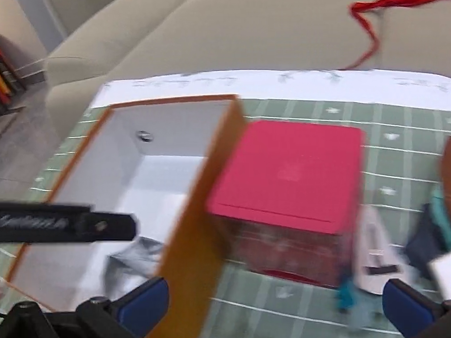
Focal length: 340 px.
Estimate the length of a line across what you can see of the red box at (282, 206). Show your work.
True size ≈ 16.0 cm
Edges: (272, 275), (295, 123)
Size in the image = √((295 - 272)² + (275 - 123)²) = 154 px
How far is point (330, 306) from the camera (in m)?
0.333
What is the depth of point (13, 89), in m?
2.011
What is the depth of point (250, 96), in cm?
57.1
